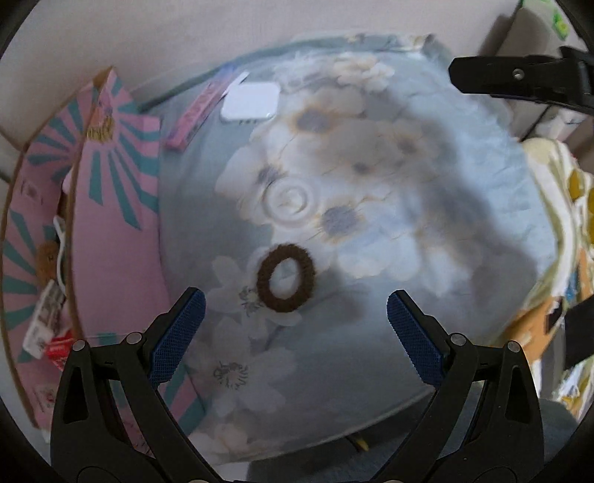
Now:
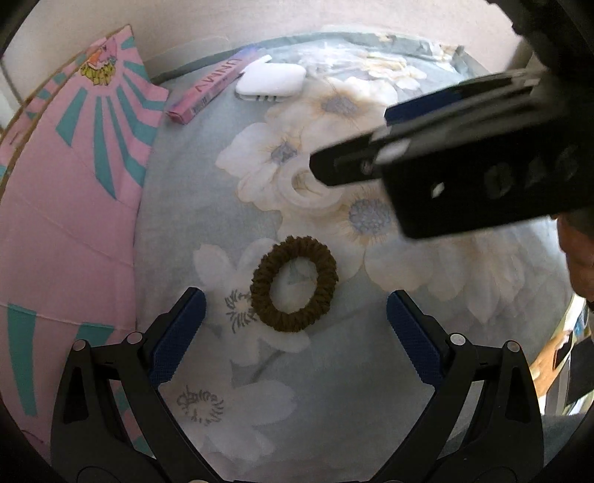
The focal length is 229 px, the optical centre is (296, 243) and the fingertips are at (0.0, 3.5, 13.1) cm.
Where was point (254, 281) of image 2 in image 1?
[258, 279]
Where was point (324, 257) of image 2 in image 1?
[305, 259]
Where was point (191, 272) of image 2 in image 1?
[212, 278]
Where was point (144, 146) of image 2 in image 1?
[152, 178]
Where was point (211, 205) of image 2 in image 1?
[218, 225]
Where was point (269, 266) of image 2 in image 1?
[267, 268]
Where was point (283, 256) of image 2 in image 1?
[276, 260]
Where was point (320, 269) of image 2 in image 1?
[303, 266]
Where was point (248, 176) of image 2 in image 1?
[243, 197]
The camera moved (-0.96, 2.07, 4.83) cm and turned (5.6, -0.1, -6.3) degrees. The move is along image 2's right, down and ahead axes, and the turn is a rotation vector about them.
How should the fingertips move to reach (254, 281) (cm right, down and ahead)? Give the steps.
Match in image 1: (258, 279)
Lens distortion: small
Without the rotation = (258, 279) rotated by (-5.6, 0.1, 6.3) degrees = (253, 298)
Shift in y = 298 - 281 = 17 px
Pixels from centre = 298 - 243 = 55 px
Depth = (focal length * move down - pixels from centre * move ahead) / shift = (229 * 2.07 - 55 * 4.83) / 17 = (474.03 - 265.65) / 17 = 208.38 / 17 = 12.3 cm
Right of the camera = (x - centre x) * depth / focal length = (254 - 296) * 12.3 / 229 = -2.3 cm
Down from the camera = (y - centre y) * depth / focal length = (281 - 243) * 12.3 / 229 = 2.0 cm
Offset = (right, down, depth) - fingertips = (-2.3, 2.0, 12.3) - (0.0, 3.5, 13.1) = (-2.3, -1.5, -0.8) cm
Between the fingers? maybe
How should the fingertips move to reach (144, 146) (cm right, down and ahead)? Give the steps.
Match in image 1: (152, 178)
Lens distortion: too large to triangulate
Depth: about 15.7 cm
Right of the camera: about -13.5 cm
Down from the camera: about -8.6 cm
Offset = (right, down, depth) - fingertips = (-13.5, -8.6, 15.7) - (0.0, 3.5, 13.1) = (-13.5, -12.1, 2.6) cm
Between the fingers? no
